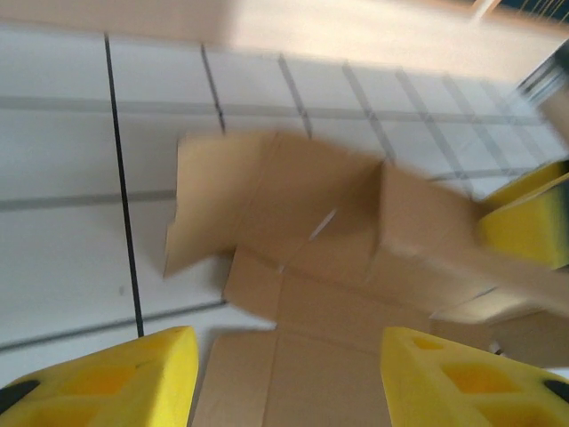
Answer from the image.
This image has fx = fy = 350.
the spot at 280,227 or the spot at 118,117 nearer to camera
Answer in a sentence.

Of the spot at 280,227 and the spot at 118,117, the lower depth value goes to the spot at 280,227.

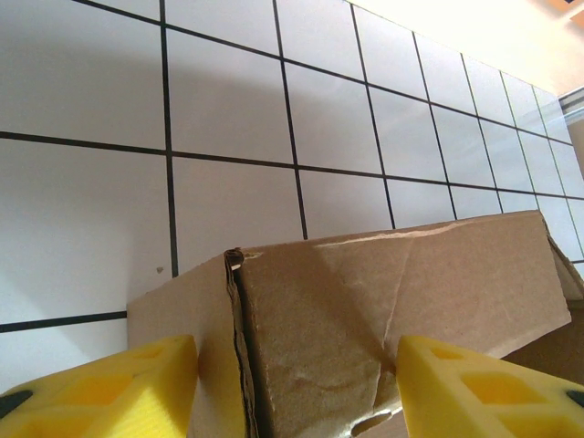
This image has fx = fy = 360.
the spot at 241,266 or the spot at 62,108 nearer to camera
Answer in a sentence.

Of the spot at 241,266 and the spot at 62,108, the lower depth value goes to the spot at 241,266.

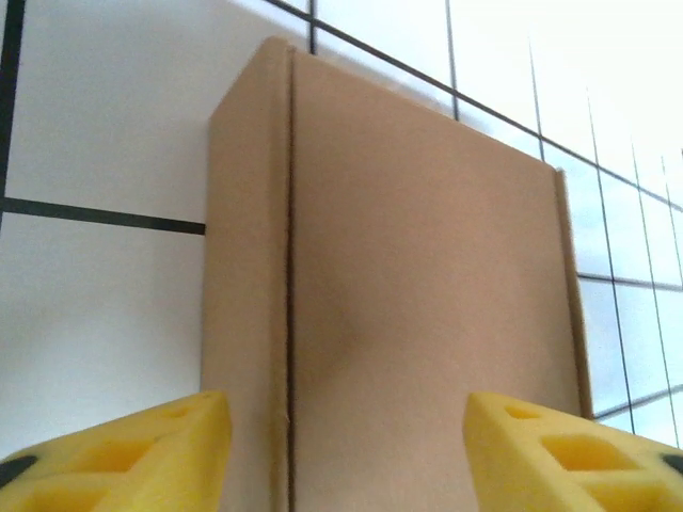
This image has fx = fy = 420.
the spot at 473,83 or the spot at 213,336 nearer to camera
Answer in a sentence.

Of the spot at 473,83 and the spot at 213,336, the lower depth value goes to the spot at 213,336.

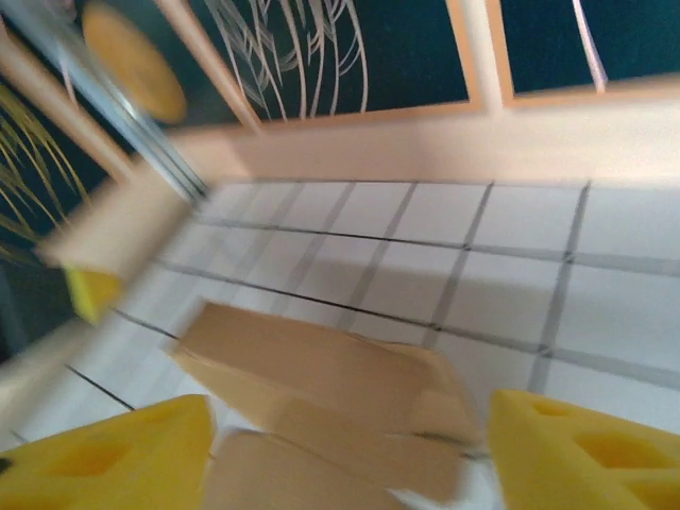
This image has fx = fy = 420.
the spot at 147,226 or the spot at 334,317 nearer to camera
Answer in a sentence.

Of the spot at 147,226 and the spot at 334,317, the lower depth value goes to the spot at 334,317.

